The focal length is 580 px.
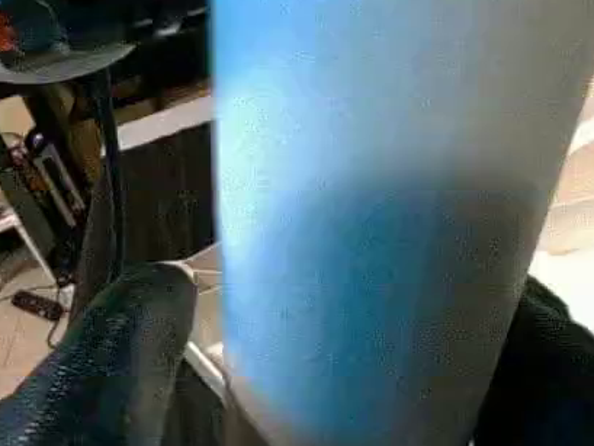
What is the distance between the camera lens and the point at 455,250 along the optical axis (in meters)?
0.062

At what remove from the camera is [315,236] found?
0.201 ft

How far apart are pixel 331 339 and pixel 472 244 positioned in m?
0.019

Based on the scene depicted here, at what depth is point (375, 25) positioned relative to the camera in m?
0.051

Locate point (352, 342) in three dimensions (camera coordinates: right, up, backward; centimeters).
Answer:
(0.6, -1.4, -6.6)

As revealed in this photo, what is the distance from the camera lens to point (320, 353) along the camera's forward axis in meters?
0.068

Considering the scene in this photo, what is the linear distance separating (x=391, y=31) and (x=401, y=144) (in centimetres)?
1.0

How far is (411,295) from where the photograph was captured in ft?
0.209

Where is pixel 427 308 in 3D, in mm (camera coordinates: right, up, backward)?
(15, -10, -65)

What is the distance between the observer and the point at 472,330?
0.230ft

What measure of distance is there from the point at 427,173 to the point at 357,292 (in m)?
0.015

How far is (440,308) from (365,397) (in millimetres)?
15

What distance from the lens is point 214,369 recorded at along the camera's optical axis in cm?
39.9

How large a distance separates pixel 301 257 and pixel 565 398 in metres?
0.039

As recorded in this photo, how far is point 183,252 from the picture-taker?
1.744ft

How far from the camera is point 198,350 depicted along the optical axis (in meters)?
0.412

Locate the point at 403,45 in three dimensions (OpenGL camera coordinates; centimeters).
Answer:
(0.9, 1.6, -5.1)
